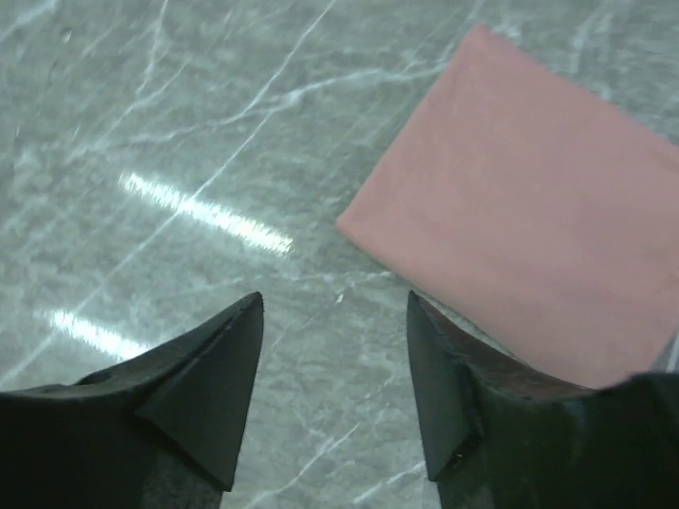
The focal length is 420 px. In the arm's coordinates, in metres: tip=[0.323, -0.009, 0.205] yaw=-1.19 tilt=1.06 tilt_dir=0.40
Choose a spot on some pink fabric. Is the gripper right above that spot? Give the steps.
Pink fabric: pixel (522, 200)
Spot straight below the gripper: (355, 319)
Gap right in the image ≈ 0.131 m
Gap up in the image ≈ 0.090 m
Image right, in the arm's axes = (cos(yaw), sin(yaw)) = (cos(-1.19), sin(-1.19)) = (0.372, -0.928)
Image up, in the arm's axes = (-sin(yaw), cos(yaw)) = (0.928, 0.372)
Move = gap right × image right + gap up × image up = 0.131 × (0.372, -0.928) + 0.090 × (0.928, 0.372) = (0.132, -0.088) m
Target = tip + move = (0.323, -0.009) + (0.132, -0.088) = (0.455, -0.097) m
Distance to move = √(0.132² + (-0.088)²) = 0.159 m
Lined up (within 0.02 m)? 0.159 ≥ 0.02, so no
